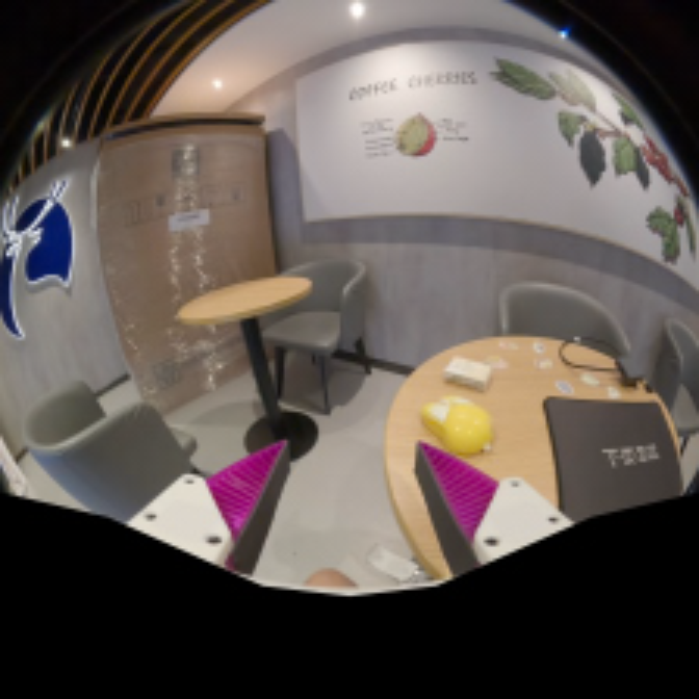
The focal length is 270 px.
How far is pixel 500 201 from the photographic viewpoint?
3.347 feet

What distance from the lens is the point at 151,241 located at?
45.34 inches

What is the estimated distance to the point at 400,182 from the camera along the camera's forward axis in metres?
1.25

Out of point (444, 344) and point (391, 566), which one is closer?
point (391, 566)

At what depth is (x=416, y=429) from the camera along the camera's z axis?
309 millimetres

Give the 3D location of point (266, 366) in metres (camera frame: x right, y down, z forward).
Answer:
(-0.374, 0.081, 1.190)

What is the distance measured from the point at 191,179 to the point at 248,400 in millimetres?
1499

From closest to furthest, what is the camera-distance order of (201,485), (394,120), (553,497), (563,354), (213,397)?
1. (201,485)
2. (553,497)
3. (563,354)
4. (394,120)
5. (213,397)

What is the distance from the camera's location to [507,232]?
3.604ft

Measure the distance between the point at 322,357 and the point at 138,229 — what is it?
1320 millimetres

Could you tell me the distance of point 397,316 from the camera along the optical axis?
1.67 m

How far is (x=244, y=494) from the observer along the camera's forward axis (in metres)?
0.10

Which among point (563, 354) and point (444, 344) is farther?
point (444, 344)

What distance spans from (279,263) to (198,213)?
0.81 metres

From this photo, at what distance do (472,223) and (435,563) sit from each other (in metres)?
1.41

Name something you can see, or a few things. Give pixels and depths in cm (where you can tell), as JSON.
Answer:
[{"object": "round wooden table", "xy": [422, 400]}, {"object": "small table", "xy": [248, 301], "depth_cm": 90.4}, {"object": "black pedestal", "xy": [263, 372], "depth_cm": 117.8}, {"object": "big table", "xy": [519, 410], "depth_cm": 30.6}]

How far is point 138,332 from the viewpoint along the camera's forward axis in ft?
4.09

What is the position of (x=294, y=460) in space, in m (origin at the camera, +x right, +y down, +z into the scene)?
(-0.272, 0.550, 1.251)
